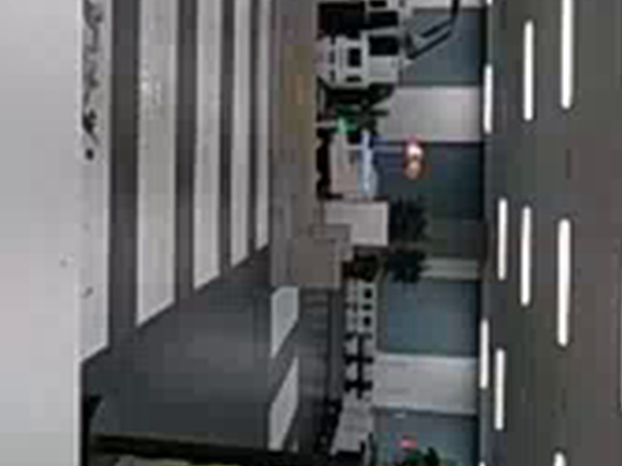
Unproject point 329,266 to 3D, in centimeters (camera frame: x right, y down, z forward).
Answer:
(12.3, 26.6, 680.5)

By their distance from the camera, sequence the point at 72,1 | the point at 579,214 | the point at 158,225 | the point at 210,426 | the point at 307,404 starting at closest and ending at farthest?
1. the point at 72,1
2. the point at 158,225
3. the point at 210,426
4. the point at 579,214
5. the point at 307,404

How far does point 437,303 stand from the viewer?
1218.0 centimetres

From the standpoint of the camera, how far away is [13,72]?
0.471m

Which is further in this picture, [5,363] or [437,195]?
[437,195]

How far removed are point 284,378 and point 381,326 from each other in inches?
184.88

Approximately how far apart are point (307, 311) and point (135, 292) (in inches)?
259.29

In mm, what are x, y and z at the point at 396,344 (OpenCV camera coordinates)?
(1172, 1597, 12287)

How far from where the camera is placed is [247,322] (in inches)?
223.45

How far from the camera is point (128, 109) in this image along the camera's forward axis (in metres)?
2.965

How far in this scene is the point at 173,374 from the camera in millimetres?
3746

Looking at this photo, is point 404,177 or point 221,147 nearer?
point 221,147

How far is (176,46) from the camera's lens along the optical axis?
11.876ft

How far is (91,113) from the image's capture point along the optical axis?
2582mm

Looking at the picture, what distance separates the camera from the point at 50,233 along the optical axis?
53.5cm

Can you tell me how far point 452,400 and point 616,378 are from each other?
5.566 meters

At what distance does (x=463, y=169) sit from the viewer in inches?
453.61

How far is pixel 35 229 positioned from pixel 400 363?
12.055m

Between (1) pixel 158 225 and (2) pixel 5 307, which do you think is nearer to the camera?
(2) pixel 5 307

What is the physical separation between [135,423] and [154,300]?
512 mm

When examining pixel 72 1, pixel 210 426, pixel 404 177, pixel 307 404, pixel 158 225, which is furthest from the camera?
pixel 404 177

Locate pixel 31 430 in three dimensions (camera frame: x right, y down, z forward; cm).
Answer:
(-18.2, 12.9, 51.7)

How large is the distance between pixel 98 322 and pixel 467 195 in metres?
9.355
